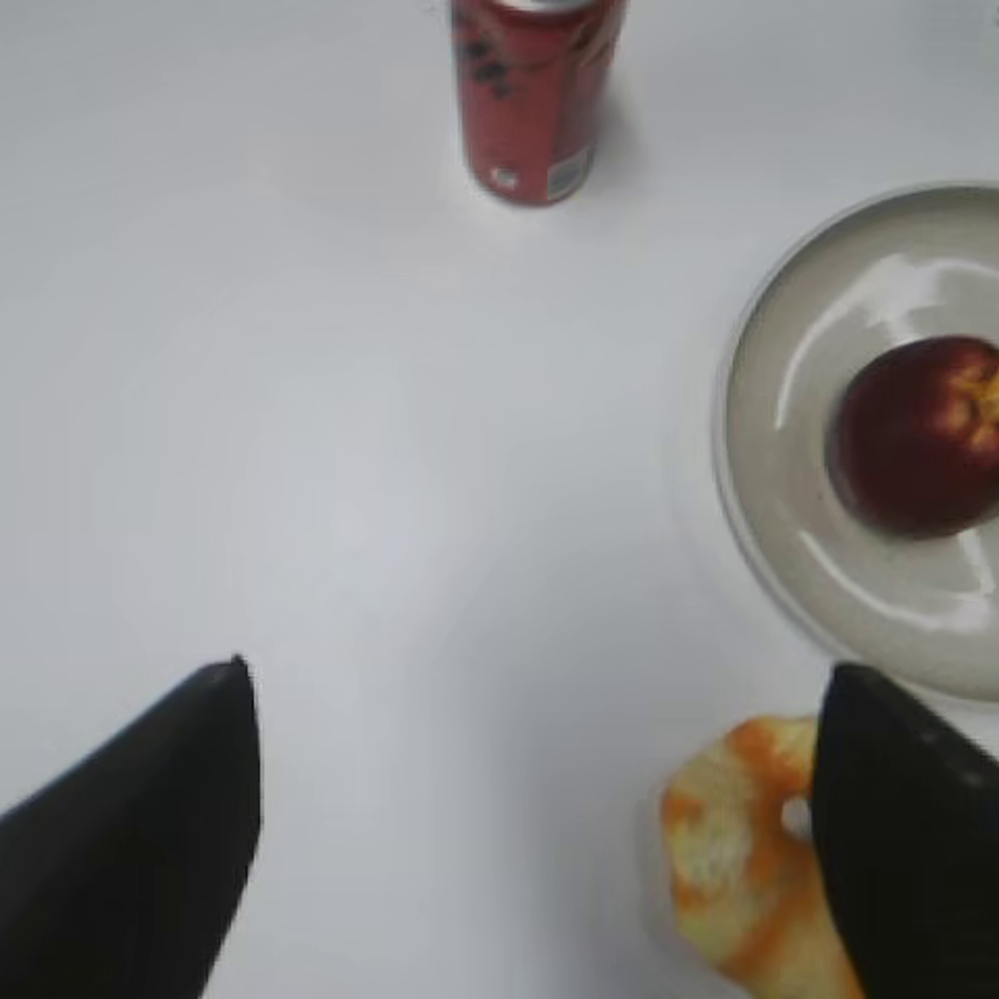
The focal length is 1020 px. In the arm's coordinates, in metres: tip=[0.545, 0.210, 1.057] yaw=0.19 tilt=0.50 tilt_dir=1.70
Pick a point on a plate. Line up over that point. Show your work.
Plate: pixel (796, 542)
Where the gripper would land: (495, 639)
Error right in the picture ≈ 0.119 m
Error up in the picture ≈ 0.040 m
Picture right, in the arm's axes = (cos(yaw), sin(yaw)) = (cos(0.19), sin(0.19)) = (0.982, 0.189)
Picture up, in the arm's axes = (-sin(yaw), cos(yaw)) = (-0.189, 0.982)
Move = error right × picture right + error up × picture up = 0.119 × (0.982, 0.189) + 0.040 × (-0.189, 0.982) = (0.109, 0.062) m
Target = tip + move = (0.545, 0.210) + (0.109, 0.062) = (0.654, 0.272) m
Distance to move = √(0.109² + 0.062²) = 0.125 m
Lined up before moving (within 0.02 m)? 0.125 ≥ 0.02, so no
